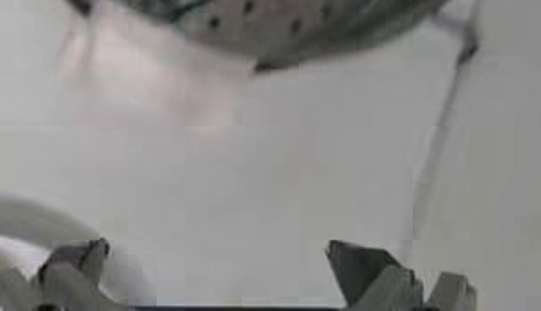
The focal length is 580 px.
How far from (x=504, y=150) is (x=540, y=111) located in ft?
0.191

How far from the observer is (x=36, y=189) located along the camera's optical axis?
1.396ft

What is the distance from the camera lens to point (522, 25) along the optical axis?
581mm

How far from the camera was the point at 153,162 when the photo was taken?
460 mm

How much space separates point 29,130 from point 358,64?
0.286m

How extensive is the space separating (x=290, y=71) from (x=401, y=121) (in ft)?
0.378

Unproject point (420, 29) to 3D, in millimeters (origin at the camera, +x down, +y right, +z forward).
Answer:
(-117, 136, 550)

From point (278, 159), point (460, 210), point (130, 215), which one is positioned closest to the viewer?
point (130, 215)

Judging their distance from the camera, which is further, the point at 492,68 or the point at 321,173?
the point at 492,68

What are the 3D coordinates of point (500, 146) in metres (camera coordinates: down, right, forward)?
(-0.010, 0.210, 0.572)

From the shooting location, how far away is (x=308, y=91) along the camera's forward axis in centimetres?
50.9

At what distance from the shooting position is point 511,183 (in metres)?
0.579

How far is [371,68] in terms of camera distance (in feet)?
1.742

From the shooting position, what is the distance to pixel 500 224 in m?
0.575

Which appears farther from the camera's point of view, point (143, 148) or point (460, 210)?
point (460, 210)

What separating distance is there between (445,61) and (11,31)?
1.261 ft

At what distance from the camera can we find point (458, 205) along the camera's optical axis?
56.5cm

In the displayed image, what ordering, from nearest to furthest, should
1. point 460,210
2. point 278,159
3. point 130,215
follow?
point 130,215 < point 278,159 < point 460,210

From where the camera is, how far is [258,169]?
19.46 inches

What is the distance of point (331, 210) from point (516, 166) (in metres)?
0.191

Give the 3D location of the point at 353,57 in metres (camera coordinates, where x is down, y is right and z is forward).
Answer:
(-0.087, 0.071, 0.525)

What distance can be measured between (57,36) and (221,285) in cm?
24.0

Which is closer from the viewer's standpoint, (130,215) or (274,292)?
(130,215)
